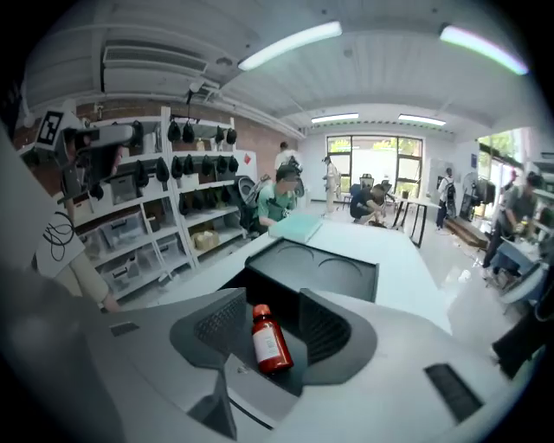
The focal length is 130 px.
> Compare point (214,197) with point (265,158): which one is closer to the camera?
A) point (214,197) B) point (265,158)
A
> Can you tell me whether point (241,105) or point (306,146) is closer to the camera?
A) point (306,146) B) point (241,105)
B
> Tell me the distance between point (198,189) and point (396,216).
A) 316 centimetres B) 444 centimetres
A
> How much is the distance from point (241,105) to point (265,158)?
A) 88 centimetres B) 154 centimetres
B
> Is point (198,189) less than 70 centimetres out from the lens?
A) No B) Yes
A
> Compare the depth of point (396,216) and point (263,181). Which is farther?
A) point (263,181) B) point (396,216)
B
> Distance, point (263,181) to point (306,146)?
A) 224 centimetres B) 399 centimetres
B
